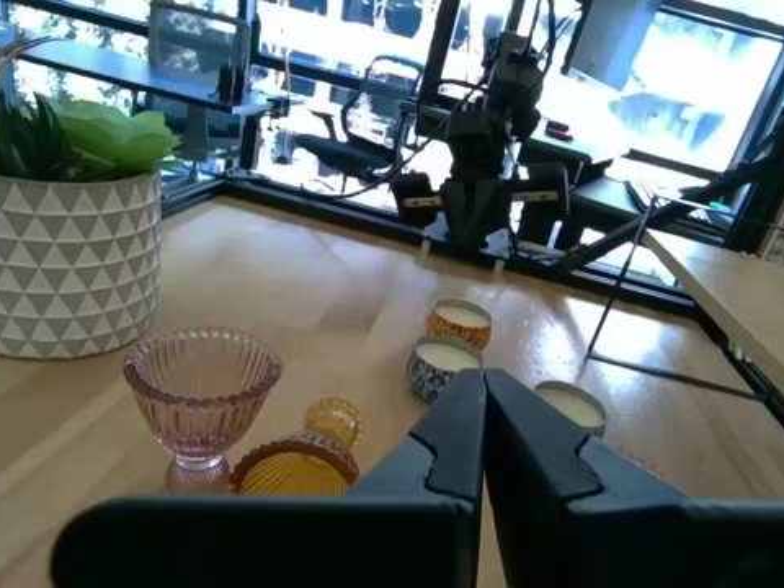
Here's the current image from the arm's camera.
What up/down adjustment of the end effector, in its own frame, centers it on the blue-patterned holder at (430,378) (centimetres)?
down: 14.0
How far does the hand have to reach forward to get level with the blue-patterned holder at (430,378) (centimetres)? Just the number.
26.4
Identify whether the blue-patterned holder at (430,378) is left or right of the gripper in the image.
left
